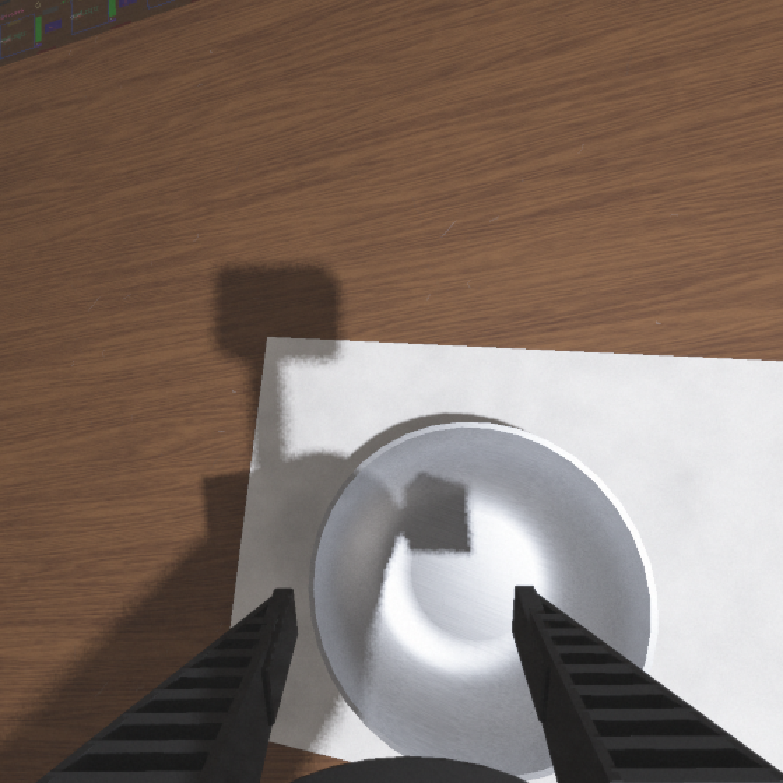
<question>aim check on the bowl at pixel (452, 579), tolerance 5 centimetres
Write 1 for yes and 0 for no.</question>
<answer>0</answer>
<question>In a straight line, how far is the surface at (287, 7) from the fingertips?</question>
<answer>43.9 centimetres.</answer>
<question>What left/right and up/down correction puts the surface at (543, 745) dead ahead of the jaws?</question>
<answer>Right by 7.2 centimetres; down by 14.1 centimetres.</answer>
<question>How far forward along the tool axis does the bowl at pixel (452, 579) sit relative to the gripper's fingertips?</question>
<answer>12.3 centimetres.</answer>
<question>What's the remaining forward stroke to the surface at (78, 264)?</question>
<answer>27.2 centimetres.</answer>
<question>How far in the gripper's pointing direction does the surface at (543, 745) lie beyond the fingertips?</question>
<answer>6.3 centimetres.</answer>
<question>Sideways distance, fingertips to the surface at (78, 264)?</question>
<answer>Left by 25.8 centimetres.</answer>
<question>Measure how far the surface at (78, 264) sits above or below the gripper's centerline in the wrist view.</question>
<answer>Up by 8.6 centimetres.</answer>
